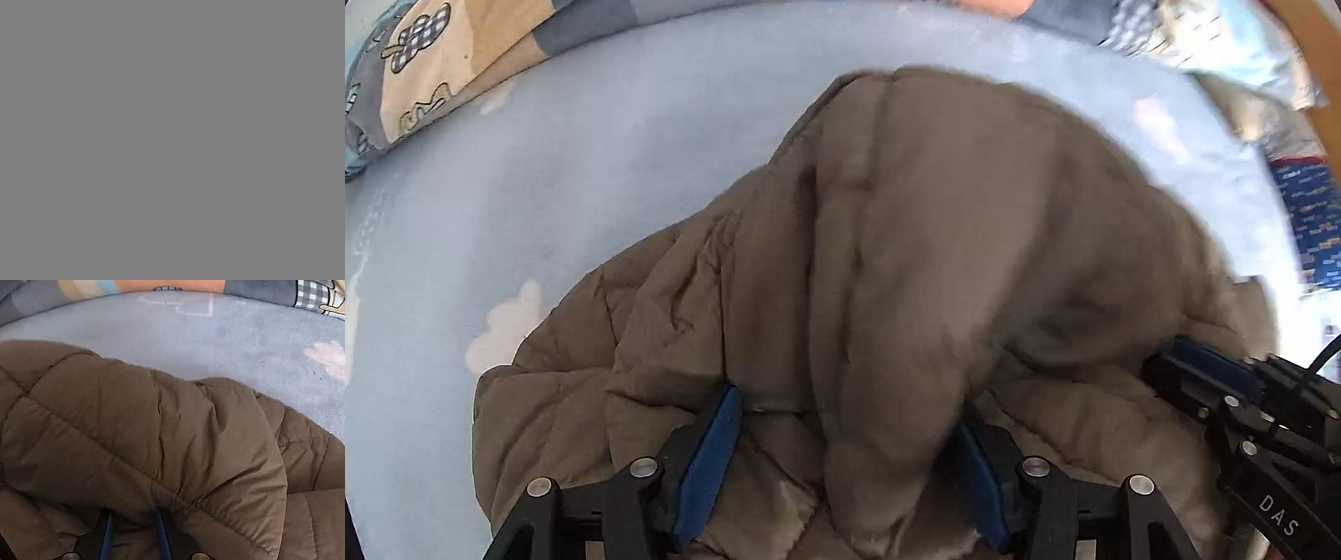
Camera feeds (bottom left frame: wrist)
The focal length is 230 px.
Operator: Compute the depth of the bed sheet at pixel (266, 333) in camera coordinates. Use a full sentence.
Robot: The z-distance from the camera to the bed sheet at pixel (266, 333) is 26.8 centimeters.
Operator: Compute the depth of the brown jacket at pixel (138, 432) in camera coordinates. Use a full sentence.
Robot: The z-distance from the camera to the brown jacket at pixel (138, 432) is 10.5 centimeters.
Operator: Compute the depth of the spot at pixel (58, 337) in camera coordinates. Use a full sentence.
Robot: The z-distance from the camera to the spot at pixel (58, 337) is 28.9 centimeters.
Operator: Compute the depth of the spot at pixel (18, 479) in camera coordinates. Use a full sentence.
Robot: The z-distance from the camera to the spot at pixel (18, 479) is 10.6 centimeters.
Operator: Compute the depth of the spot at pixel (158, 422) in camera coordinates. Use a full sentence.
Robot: The z-distance from the camera to the spot at pixel (158, 422) is 10.9 centimeters.
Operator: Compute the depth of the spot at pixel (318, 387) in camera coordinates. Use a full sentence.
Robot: The z-distance from the camera to the spot at pixel (318, 387) is 21.9 centimeters.
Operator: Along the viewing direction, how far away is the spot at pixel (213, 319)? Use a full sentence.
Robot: From the viewpoint of this photo, the spot at pixel (213, 319) is 28.5 centimeters away.
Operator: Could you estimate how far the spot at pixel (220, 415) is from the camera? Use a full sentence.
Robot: From the lens, the spot at pixel (220, 415) is about 12.2 centimeters away.
